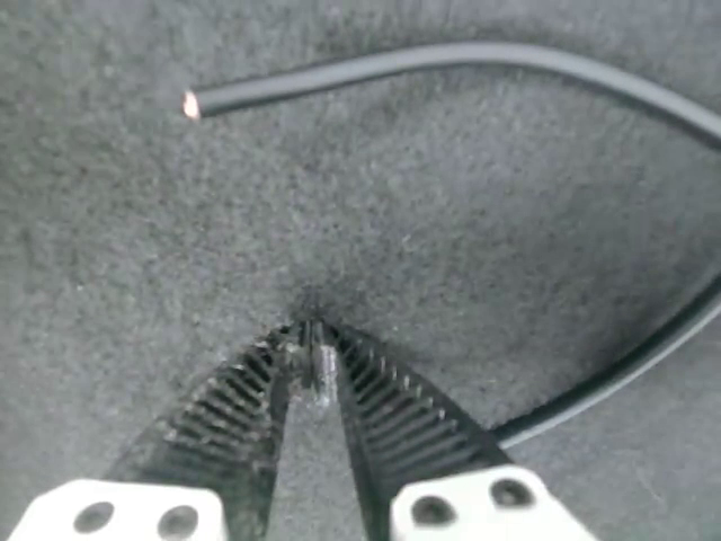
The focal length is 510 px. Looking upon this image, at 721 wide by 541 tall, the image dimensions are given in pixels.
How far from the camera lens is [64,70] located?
87mm

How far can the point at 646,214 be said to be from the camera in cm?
9.7

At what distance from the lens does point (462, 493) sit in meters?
0.075

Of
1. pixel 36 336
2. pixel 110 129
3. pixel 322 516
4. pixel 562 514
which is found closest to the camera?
pixel 562 514

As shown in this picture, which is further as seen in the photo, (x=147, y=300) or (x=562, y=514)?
(x=147, y=300)

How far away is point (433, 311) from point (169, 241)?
0.184 ft

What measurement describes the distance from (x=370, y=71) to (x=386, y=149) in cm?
1.4

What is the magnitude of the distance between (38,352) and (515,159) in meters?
0.112

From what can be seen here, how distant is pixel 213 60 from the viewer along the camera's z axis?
8.6cm

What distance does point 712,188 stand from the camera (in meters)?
0.094

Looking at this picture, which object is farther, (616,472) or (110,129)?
(616,472)

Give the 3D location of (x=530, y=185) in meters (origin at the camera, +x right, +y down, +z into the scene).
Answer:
(0.033, -0.014, 0.095)

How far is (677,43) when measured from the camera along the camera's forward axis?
83 mm

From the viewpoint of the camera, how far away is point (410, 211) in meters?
0.098

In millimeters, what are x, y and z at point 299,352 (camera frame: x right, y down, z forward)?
(-12, 19, 108)

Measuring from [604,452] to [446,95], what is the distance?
9.8cm

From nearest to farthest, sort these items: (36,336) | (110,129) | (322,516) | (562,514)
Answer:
1. (562,514)
2. (110,129)
3. (36,336)
4. (322,516)

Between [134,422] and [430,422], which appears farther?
[134,422]

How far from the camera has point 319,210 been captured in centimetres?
9.8

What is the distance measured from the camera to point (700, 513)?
5.43 inches

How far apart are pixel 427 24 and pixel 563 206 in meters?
0.042

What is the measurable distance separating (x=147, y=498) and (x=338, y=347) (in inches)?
1.84

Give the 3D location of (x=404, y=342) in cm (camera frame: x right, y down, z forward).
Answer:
(1.1, 1.7, 11.4)
